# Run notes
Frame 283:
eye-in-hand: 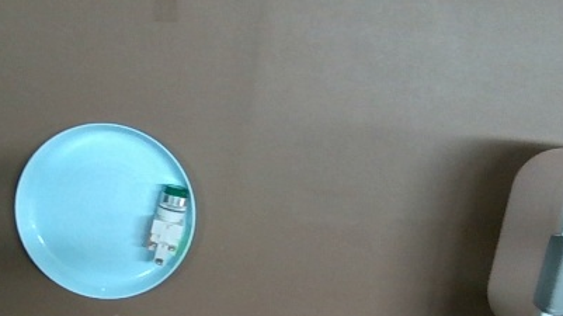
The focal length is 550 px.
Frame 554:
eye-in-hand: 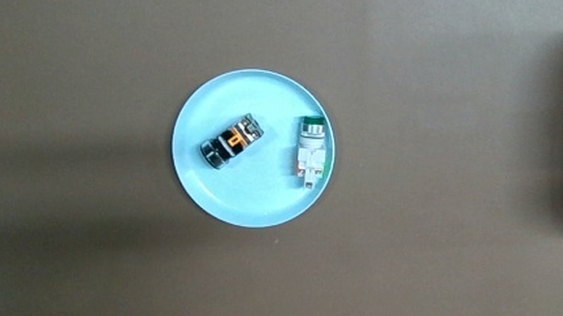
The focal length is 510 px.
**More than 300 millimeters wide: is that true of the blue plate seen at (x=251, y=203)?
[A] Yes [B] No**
B

